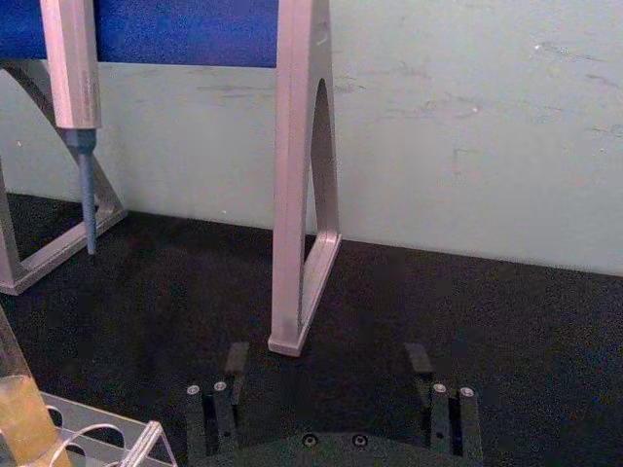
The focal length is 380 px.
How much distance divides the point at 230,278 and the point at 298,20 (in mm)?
245

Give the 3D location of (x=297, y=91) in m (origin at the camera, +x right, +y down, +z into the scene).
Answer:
(-0.007, -0.087, 0.236)

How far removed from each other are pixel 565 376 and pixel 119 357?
0.343 m

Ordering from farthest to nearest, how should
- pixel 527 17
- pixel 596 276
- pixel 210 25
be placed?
pixel 596 276 > pixel 527 17 > pixel 210 25

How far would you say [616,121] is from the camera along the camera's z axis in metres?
0.323

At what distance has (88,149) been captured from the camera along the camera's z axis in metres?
0.277

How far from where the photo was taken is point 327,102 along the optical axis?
29.1 centimetres

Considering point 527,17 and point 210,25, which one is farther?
point 527,17

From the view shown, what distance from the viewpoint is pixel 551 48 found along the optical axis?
30.7 centimetres

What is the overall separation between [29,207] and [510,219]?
595mm

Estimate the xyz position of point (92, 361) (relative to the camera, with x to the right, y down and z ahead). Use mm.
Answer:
(-171, 101, 300)

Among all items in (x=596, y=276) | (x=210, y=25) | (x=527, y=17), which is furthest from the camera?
(x=596, y=276)

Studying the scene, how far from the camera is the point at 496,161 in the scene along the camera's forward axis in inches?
14.21

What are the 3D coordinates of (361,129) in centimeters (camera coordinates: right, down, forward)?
(5.1, -10.2, 37.6)

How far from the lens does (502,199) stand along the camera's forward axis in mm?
378

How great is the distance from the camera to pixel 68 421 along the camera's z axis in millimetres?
191

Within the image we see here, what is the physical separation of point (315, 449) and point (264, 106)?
34.8cm

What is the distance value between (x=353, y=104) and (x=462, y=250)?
0.639 feet

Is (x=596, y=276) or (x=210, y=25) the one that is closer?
(x=210, y=25)

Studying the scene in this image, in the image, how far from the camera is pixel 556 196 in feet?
1.196

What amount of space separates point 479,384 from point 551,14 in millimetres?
290

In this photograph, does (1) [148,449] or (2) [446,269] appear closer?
(1) [148,449]

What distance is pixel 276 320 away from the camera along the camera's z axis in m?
0.298
